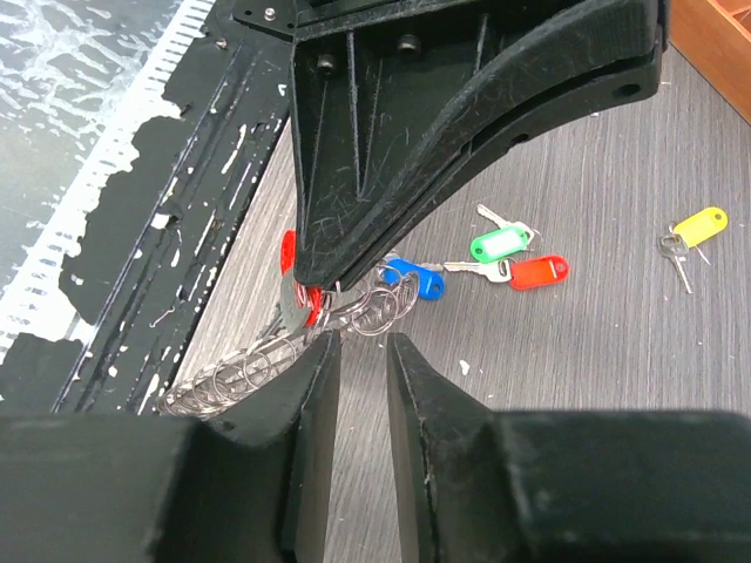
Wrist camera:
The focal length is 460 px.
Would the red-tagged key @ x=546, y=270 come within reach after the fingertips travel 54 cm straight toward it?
Yes.

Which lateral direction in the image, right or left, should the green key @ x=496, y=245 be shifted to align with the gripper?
left

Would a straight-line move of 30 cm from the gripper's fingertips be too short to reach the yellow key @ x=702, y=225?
Yes.

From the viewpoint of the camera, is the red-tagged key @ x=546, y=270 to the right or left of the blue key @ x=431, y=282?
right

